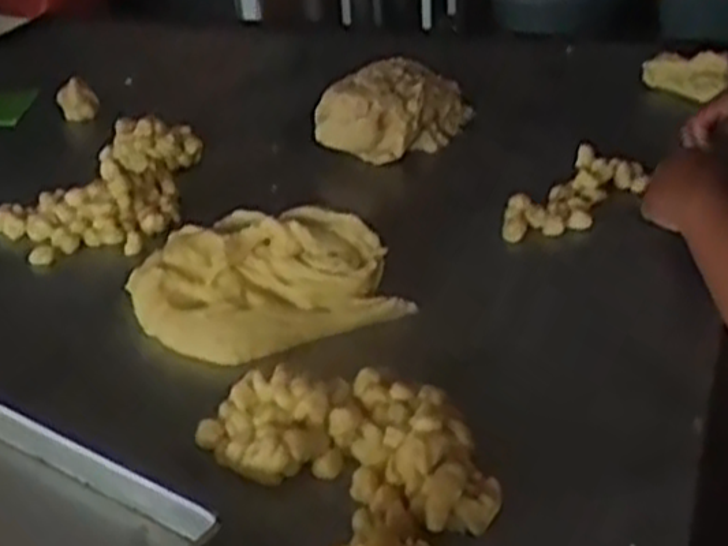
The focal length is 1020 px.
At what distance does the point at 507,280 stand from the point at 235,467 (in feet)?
1.114

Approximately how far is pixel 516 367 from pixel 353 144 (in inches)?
15.20

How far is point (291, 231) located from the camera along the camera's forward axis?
84.6 cm

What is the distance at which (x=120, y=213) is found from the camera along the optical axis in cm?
99.0

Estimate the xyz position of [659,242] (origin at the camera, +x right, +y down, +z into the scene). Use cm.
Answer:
(26.0, -2.7, 90.2)

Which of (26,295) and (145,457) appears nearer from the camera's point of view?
(145,457)

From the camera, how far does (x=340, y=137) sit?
3.720 ft

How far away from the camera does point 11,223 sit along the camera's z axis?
1020 millimetres

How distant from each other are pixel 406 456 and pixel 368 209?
0.521 metres

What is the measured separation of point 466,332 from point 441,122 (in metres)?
0.310

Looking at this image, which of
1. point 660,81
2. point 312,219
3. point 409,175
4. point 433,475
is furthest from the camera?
point 660,81

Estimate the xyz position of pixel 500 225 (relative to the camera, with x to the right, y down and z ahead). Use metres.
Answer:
(0.130, -0.045, 0.975)

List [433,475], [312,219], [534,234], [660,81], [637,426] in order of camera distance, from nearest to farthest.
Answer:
[433,475] → [637,426] → [312,219] → [534,234] → [660,81]

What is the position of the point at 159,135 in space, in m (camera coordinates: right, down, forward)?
(-0.227, -0.152, 1.127)

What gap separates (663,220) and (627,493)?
33.6 centimetres

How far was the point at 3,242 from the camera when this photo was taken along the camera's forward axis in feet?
3.326

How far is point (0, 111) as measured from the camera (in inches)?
50.39

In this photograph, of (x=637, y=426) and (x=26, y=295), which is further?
(x=26, y=295)

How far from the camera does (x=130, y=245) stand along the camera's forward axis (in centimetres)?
97.6

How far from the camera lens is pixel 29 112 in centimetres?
129.3

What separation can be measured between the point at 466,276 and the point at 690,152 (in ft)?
0.840

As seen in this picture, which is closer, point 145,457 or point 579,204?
point 145,457

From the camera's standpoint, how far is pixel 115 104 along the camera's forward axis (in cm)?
139.6
